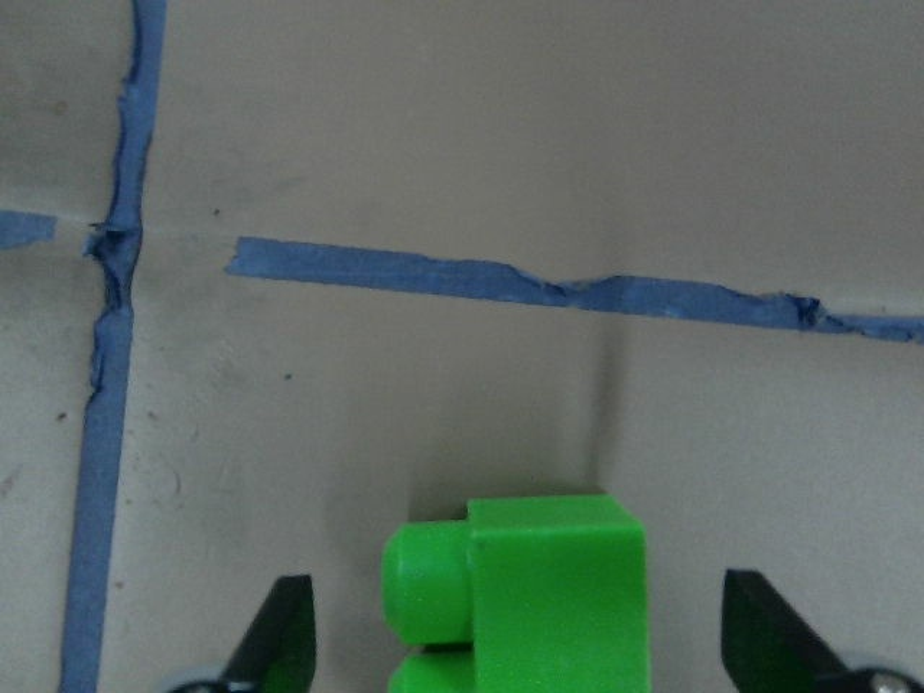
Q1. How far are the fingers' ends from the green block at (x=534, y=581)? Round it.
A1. 0.02 metres

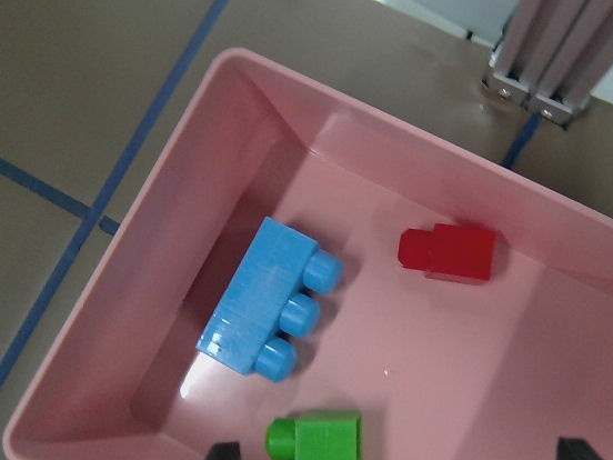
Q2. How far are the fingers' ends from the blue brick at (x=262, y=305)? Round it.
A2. 0.19 metres

